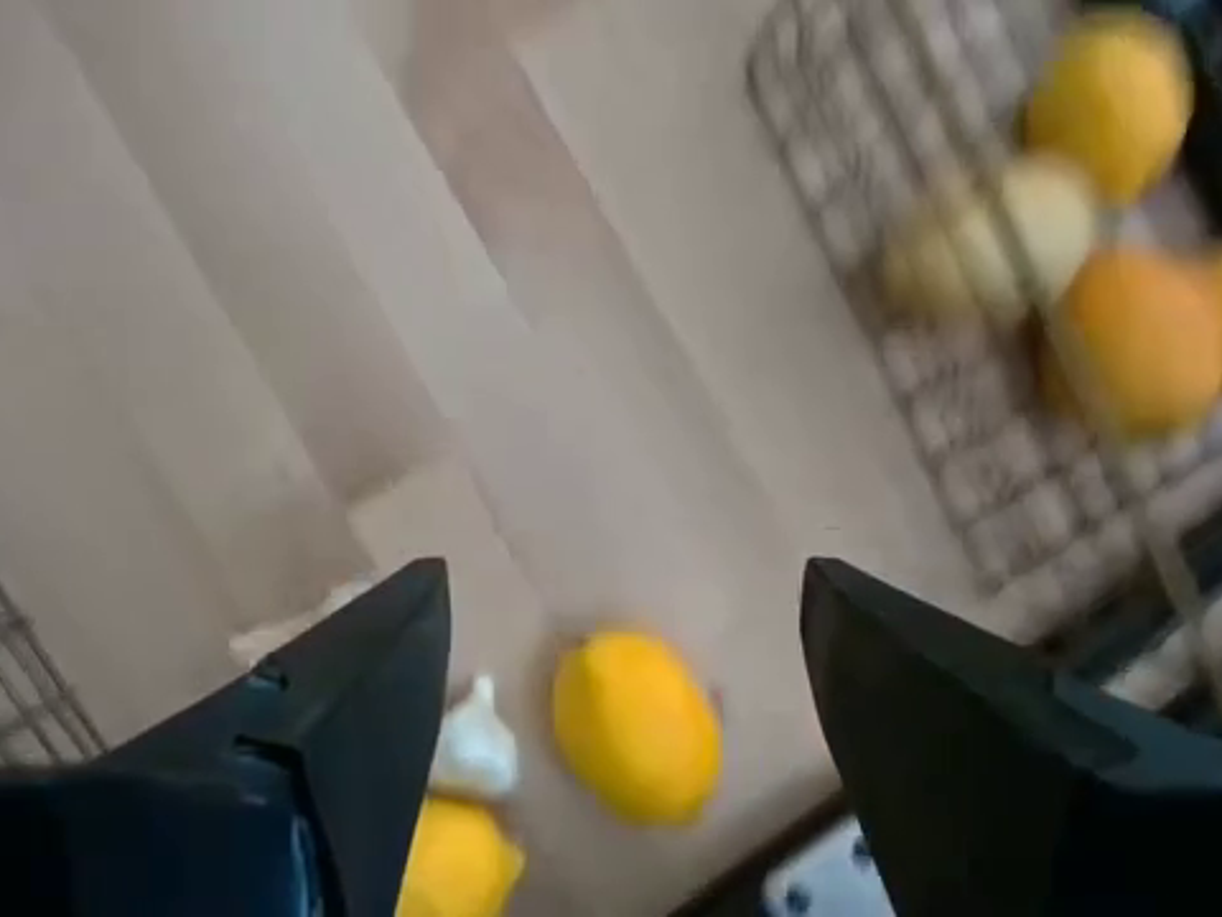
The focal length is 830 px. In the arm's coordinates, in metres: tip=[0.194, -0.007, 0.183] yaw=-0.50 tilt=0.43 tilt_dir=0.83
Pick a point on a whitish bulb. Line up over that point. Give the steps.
Whitish bulb: pixel (472, 767)
Going straight down, the gripper lands at: (525, 540)
Offset right in the image ≈ -0.018 m
Offset up in the image ≈ -0.070 m
Image right, in the arm's axes = (cos(yaw), sin(yaw)) = (cos(-0.50), sin(-0.50)) = (0.878, -0.479)
Image up, in the arm's axes = (-sin(yaw), cos(yaw)) = (0.479, 0.878)
Move = offset right * image right + offset up * image up = -0.018 * (0.878, -0.479) + (-0.070) * (0.479, 0.878) = (-0.049, -0.053) m
Goal = tip + move = (0.194, -0.007) + (-0.049, -0.053) = (0.145, -0.060) m
Length of the move = sqrt((-0.049)^2 + (-0.053)^2) = 0.072 m
Lined up to begin with (within 0.02 m)? 0.072 >= 0.02, so no
